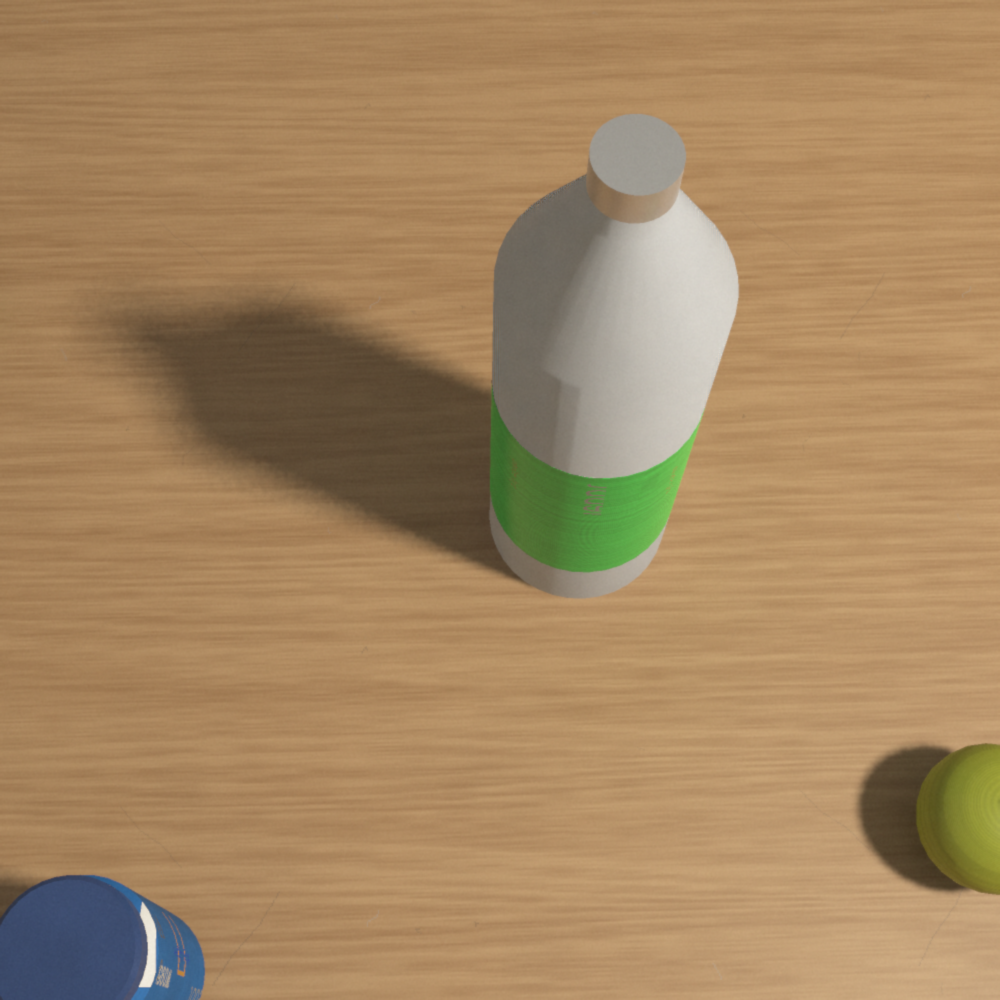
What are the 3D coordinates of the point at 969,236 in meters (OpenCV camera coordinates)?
(0.256, -0.144, 0.813)

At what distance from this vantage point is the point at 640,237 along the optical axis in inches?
18.79

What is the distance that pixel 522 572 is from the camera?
2.389 feet

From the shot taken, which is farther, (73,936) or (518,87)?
(518,87)

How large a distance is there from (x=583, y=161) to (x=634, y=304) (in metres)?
0.36

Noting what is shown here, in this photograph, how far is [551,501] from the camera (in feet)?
2.05

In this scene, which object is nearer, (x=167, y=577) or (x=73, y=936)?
(x=73, y=936)

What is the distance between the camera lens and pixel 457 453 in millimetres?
762

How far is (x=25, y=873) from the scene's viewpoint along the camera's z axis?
2.238ft

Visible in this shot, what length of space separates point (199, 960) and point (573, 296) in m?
0.35

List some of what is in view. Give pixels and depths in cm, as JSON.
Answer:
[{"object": "bottle", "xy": [603, 362], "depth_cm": 51.0}]

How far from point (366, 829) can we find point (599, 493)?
0.20 metres

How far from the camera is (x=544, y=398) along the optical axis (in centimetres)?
54.1

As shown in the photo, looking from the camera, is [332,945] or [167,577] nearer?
[332,945]

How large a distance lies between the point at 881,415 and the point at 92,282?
0.42m

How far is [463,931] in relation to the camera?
2.215 feet

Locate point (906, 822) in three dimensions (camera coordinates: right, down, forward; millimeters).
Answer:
(190, 151, 696)

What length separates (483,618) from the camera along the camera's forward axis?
2.394ft
